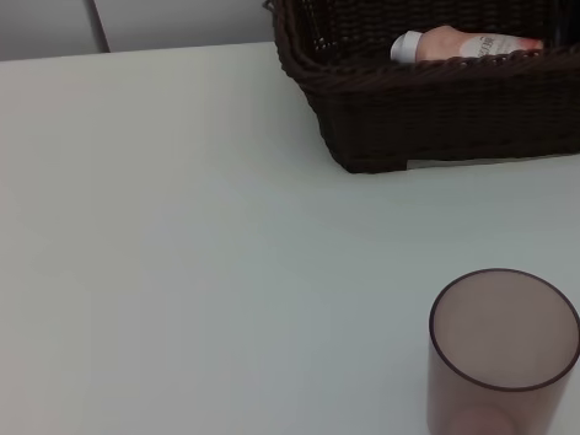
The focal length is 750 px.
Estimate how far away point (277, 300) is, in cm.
46.5
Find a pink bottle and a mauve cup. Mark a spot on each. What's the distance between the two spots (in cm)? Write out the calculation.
Pink bottle: pixel (445, 42), depth ≈ 58.2 cm
Mauve cup: pixel (505, 328), depth ≈ 38.2 cm
Difference in the image plane ≈ 20.7 cm
Depth difference = 58.2 - 38.2 = 20.0 cm
Total distance = √(difference in the image plane² + depth difference²) = √(20.7² + 20.0²) = 28.8 cm
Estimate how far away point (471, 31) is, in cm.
63.2
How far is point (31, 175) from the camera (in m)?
0.538
